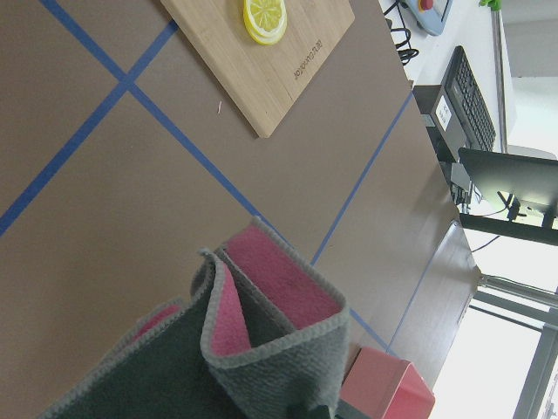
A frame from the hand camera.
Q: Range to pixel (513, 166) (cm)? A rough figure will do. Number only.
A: 87
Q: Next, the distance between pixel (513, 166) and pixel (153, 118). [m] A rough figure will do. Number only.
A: 0.78
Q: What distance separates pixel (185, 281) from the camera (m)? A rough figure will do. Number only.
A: 0.48
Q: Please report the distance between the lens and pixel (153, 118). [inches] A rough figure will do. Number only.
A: 16
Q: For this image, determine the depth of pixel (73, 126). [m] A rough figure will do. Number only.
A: 0.36
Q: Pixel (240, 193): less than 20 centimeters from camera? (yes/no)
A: No.
